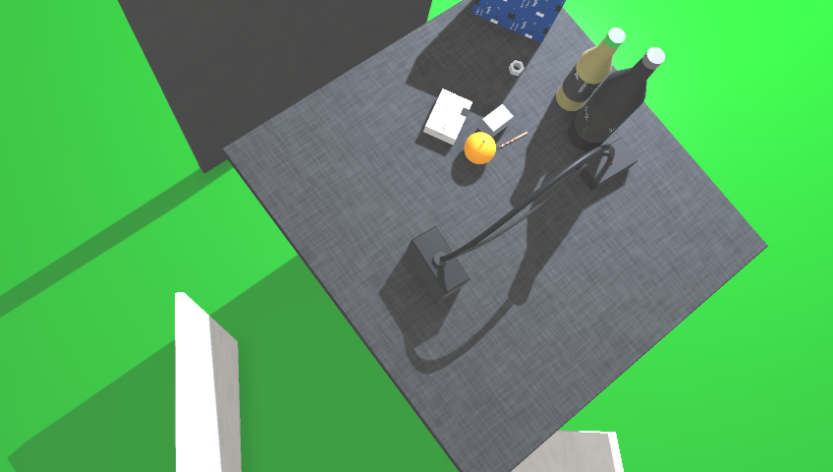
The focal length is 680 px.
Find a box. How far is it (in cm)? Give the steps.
Pixel: (447, 116)
Edges: (433, 110), (462, 123)
Apparent size = √((462 - 433)² + (123 - 110)²) = 32 px
True size ≈ 6.0 cm
Depth = focal length · true size / apparent size = 680 · 6.0 / 32 = 127.5 cm
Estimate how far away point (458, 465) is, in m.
1.154
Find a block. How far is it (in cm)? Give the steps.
Pixel: (495, 121)
Edges: (481, 132), (509, 111)
Apparent size = √((509 - 481)² + (132 - 111)²) = 35 px
True size ≈ 6.5 cm
Depth = focal length · true size / apparent size = 680 · 6.5 / 35 = 126.3 cm
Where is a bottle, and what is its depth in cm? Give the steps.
Pixel: (613, 102)
Edges: (603, 83), (632, 112)
Apparent size = √((632 - 603)² + (112 - 83)²) = 41 px
True size ≈ 7.3 cm
Depth = focal length · true size / apparent size = 680 · 7.3 / 41 = 121.1 cm
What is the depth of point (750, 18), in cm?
224.8
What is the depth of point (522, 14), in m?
1.335
